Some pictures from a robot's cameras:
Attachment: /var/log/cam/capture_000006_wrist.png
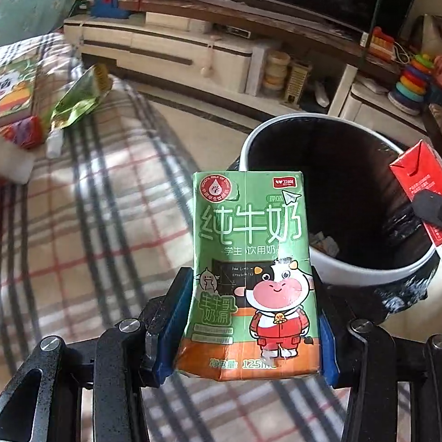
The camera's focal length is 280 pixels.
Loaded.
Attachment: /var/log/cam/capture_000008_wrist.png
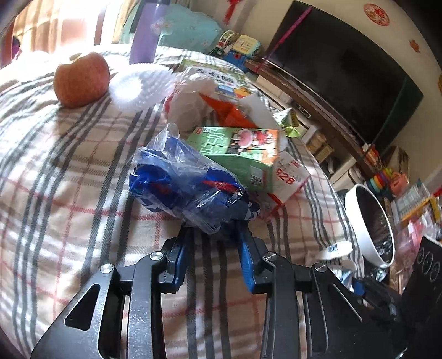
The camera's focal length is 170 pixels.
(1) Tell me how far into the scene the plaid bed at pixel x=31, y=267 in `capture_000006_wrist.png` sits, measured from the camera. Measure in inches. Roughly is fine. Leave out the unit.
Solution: 6
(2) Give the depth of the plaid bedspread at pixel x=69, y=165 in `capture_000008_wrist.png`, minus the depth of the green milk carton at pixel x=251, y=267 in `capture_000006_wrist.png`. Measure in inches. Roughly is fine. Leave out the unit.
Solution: 1
